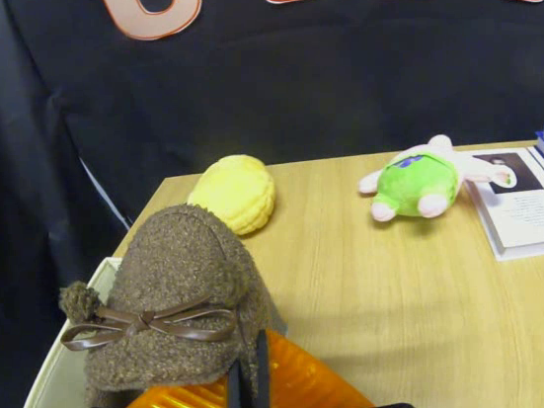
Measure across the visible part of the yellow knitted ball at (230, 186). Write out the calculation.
Actual span ~ 14.3 cm
Opposite edges: (205, 170), (272, 213)
Span in the image = sqrt((272 - 205)**2 + (213 - 170)**2) = 80 px
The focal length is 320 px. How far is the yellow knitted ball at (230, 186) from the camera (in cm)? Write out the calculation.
Distance = focal length * actual span / span in the image = 320 * 14.3 / 80 = 57.2 cm
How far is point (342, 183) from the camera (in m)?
0.613
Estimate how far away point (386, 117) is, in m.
0.687
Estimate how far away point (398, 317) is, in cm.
35.3
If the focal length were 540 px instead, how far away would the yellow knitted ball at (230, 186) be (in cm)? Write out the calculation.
Distance = focal length * actual span / span in the image = 540 * 14.3 / 80 = 96.5 cm
